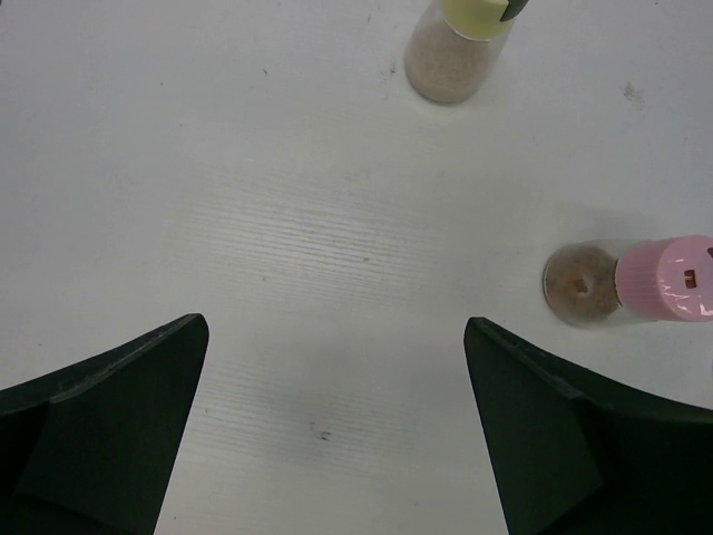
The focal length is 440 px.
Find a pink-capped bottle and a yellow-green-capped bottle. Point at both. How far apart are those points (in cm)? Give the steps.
Pink-capped bottle: pixel (624, 284), depth ~ 24.6 cm
Yellow-green-capped bottle: pixel (457, 46), depth ~ 26.8 cm
Difference in the image plane ~ 17.3 cm
Depth difference = 26.8 - 24.6 = 2.2 cm
Straight-line distance = sqrt(difference in the image plane**2 + depth difference**2) = sqrt(17.3**2 + 2.2**2) = 17.4 cm
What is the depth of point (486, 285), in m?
0.324
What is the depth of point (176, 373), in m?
0.124
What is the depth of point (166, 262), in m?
0.309
